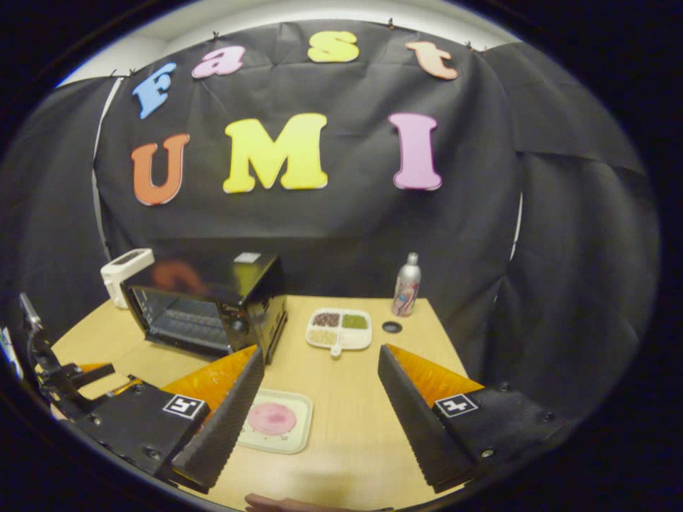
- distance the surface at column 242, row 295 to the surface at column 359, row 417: 32.1 cm
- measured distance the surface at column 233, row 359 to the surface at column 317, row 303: 59.1 cm
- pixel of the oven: column 250, row 284
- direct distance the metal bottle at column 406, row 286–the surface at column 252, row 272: 39.0 cm
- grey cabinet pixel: Not visible
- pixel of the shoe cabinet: Not in view
